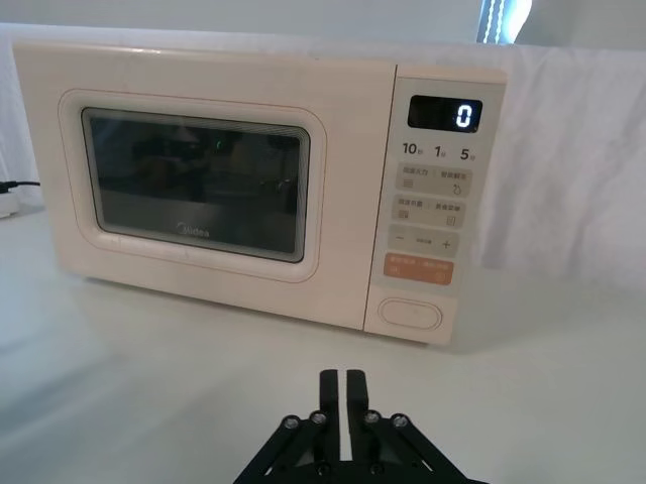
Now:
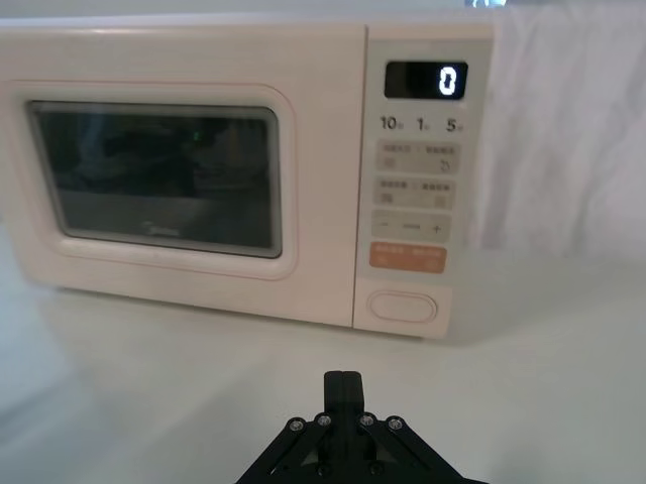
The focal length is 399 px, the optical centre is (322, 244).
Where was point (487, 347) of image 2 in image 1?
[485, 356]
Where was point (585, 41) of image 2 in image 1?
[588, 82]
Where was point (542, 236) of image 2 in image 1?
[540, 259]
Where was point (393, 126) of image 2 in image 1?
[413, 151]
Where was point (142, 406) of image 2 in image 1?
[171, 389]
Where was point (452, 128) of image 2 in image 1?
[465, 157]
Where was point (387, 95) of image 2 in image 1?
[410, 124]
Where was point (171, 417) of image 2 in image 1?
[197, 401]
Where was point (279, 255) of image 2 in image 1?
[300, 260]
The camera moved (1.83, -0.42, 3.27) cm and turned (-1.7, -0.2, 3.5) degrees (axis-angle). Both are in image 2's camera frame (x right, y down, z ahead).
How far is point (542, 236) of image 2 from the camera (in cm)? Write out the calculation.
Match in image 1: (540, 259)
Lens distortion: small
Without the rotation = (540, 259) rotated by (1.7, 0.2, -3.5) degrees = (542, 234)
Parallax in y = 234 - 236 = -2 px, too small to triangulate
Estimated depth ~ 59.1 cm
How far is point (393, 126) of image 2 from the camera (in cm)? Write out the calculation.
Match in image 1: (413, 151)
Lens distortion: small
Without the rotation = (413, 151) rotated by (1.7, 0.2, -3.5) degrees = (409, 133)
Parallax in x = 409 - 393 = 16 px
Pixels from centre = 409 - 322 = 87 px
Depth = (focal length * move right - pixels from centre * move ahead) / parallax = (399 * 1.83 - 87 * 3.27) / 16 = (730.17 - 284.49) / 16 = 445.68 / 16 = 27.9 cm
